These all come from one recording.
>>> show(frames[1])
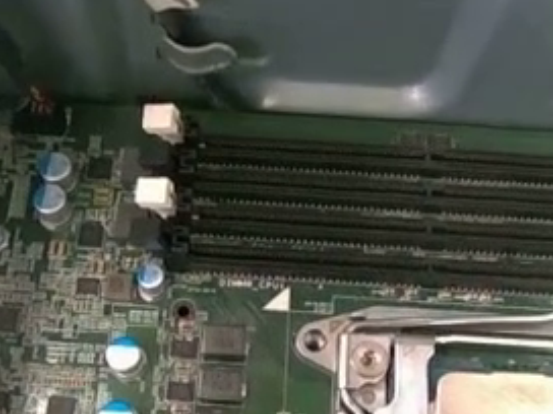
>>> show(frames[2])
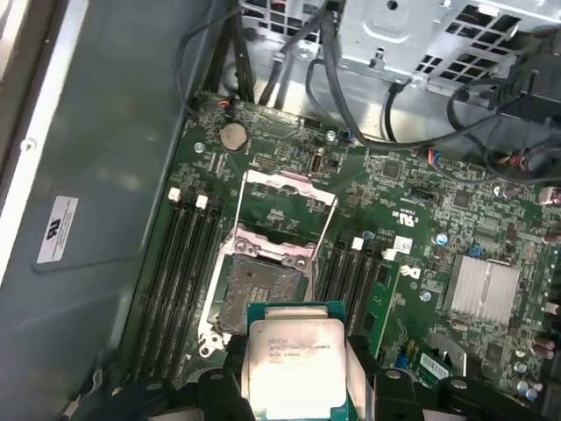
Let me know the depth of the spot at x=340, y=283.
25.8 centimeters or so.
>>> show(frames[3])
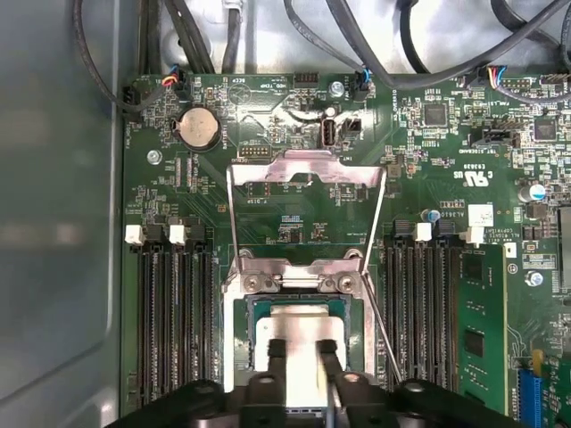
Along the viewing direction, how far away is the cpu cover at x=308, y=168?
Estimated at 13.4 centimeters.
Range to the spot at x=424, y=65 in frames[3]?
Approximately 18.8 centimeters.
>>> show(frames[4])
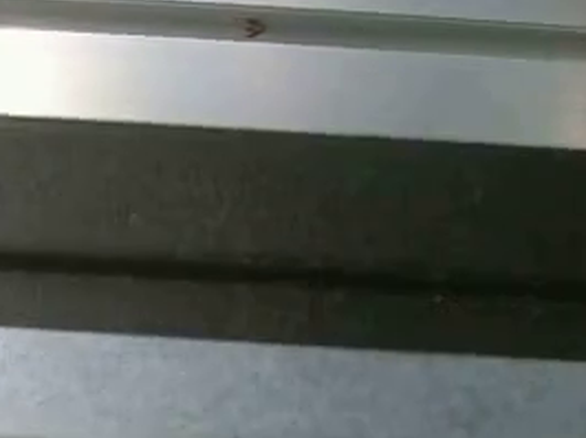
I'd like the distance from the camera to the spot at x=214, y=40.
It's 23.2 centimeters away.
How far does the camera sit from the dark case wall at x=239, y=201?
4.9 centimeters, roughly.
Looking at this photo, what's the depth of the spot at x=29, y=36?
22.8 centimeters.
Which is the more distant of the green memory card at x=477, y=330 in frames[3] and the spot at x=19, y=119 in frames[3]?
Farther: the green memory card at x=477, y=330 in frames[3]
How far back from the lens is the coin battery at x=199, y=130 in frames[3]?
I'd say 17.7 centimeters.
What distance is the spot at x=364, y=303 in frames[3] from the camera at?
Estimated at 17.7 centimeters.
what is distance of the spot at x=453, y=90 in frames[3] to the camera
18.5 centimeters, roughly.
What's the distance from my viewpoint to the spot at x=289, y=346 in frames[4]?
Roughly 4.9 centimeters.
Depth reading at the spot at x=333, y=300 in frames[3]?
Roughly 17.3 centimeters from the viewpoint.
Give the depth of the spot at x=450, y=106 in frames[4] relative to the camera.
Maybe 23.4 centimeters.
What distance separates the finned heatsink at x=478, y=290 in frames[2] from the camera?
The depth is 24.9 centimeters.
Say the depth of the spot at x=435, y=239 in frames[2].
I'd say 26.1 centimeters.
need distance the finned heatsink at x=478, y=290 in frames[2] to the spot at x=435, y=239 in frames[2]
My estimate is 4.6 centimeters.
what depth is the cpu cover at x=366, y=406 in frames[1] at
The depth is 18.5 centimeters.
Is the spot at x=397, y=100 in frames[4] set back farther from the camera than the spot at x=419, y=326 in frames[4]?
Yes
